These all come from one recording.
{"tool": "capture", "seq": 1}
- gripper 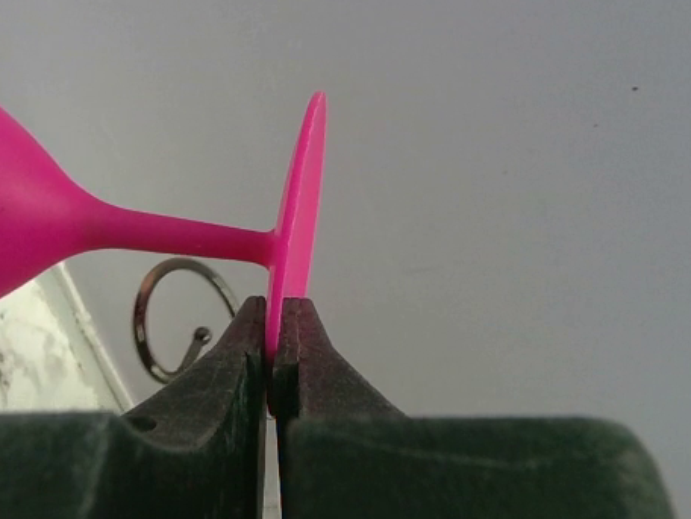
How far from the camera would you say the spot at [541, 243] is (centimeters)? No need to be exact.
about 44 cm
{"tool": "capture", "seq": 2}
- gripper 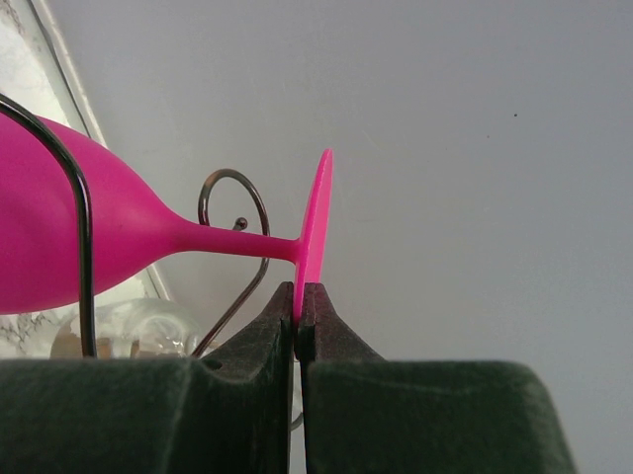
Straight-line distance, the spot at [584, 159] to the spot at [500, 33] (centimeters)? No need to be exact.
about 15 cm
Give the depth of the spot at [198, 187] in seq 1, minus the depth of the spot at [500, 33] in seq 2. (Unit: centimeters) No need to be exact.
14 cm
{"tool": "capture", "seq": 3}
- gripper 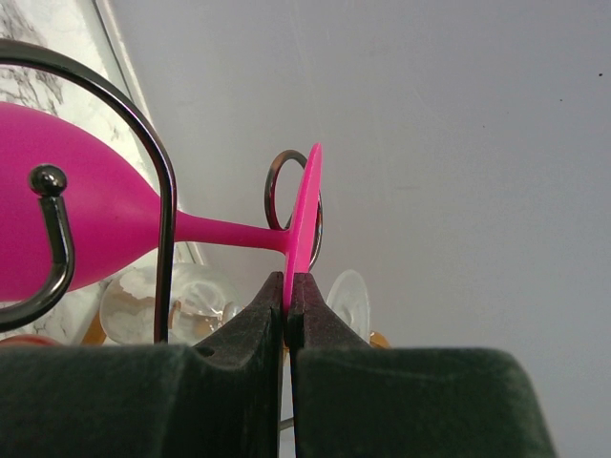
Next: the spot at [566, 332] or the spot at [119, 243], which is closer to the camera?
the spot at [119, 243]
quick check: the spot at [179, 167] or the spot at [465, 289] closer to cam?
the spot at [465, 289]
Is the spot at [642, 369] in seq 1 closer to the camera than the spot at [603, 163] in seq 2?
no
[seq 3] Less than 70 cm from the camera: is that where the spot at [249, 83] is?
yes
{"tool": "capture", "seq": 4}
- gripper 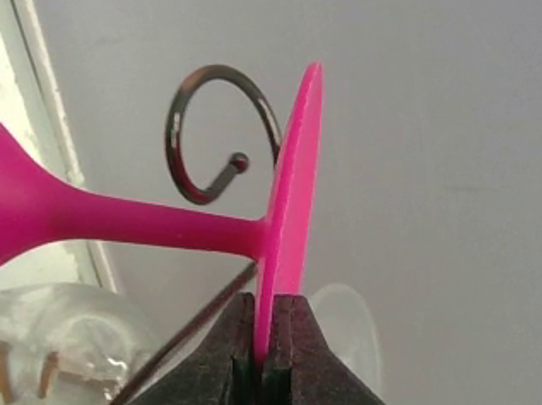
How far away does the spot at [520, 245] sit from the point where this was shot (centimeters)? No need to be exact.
about 45 cm
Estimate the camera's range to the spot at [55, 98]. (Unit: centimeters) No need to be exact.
about 57 cm
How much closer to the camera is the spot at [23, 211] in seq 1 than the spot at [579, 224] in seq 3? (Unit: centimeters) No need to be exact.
24 cm
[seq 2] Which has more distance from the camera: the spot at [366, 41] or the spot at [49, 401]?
the spot at [366, 41]
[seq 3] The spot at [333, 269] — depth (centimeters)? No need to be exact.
about 52 cm
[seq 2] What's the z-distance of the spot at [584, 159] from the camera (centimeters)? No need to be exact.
about 38 cm
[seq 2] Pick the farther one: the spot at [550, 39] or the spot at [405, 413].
the spot at [550, 39]
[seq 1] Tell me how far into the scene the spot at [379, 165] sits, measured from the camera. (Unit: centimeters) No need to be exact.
about 44 cm
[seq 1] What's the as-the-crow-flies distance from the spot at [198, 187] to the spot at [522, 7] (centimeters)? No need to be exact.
about 28 cm
